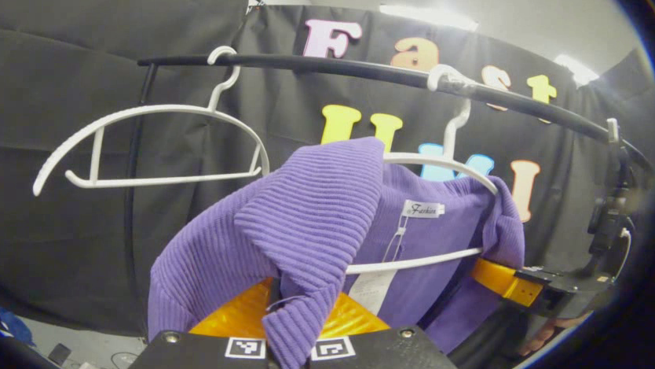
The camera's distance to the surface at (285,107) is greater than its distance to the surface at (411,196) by 33 inches.
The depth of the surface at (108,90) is 21 inches.
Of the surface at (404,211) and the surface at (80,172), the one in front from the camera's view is the surface at (404,211).
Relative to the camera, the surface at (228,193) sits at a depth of 41 inches.
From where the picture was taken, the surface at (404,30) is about 39 inches away.
